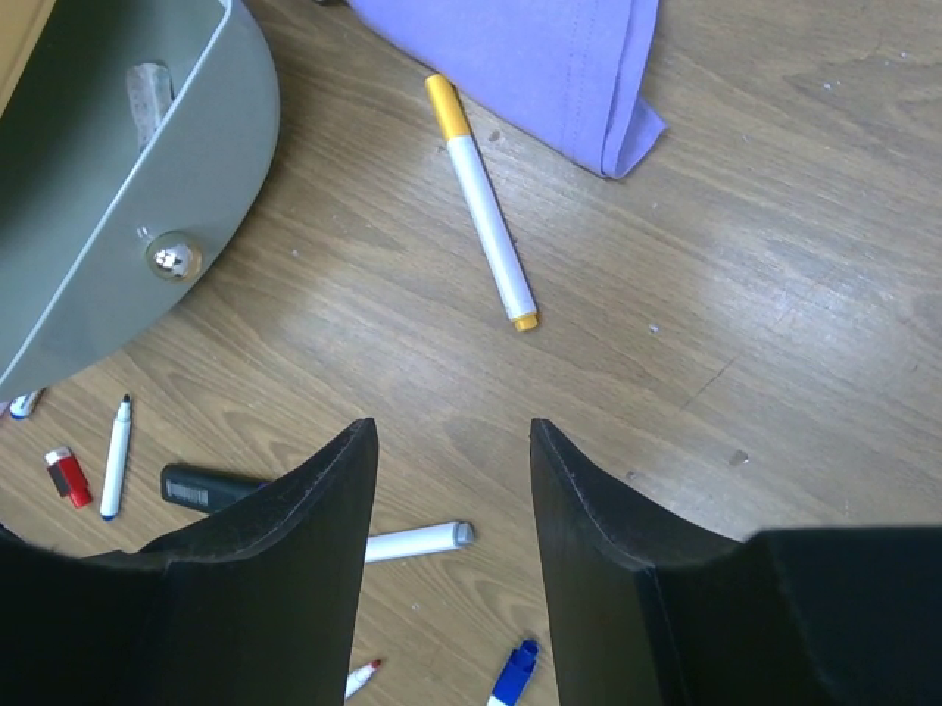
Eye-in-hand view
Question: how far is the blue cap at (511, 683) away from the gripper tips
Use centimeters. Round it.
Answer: 20 cm

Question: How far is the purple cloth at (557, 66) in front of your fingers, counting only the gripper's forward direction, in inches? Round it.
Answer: 6 in

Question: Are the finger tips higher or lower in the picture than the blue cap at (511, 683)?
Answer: higher

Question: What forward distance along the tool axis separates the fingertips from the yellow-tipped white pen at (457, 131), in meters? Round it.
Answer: 0.16 m

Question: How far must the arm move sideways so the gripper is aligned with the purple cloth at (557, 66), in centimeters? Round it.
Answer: right by 4 cm

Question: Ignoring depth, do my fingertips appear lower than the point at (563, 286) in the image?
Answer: yes

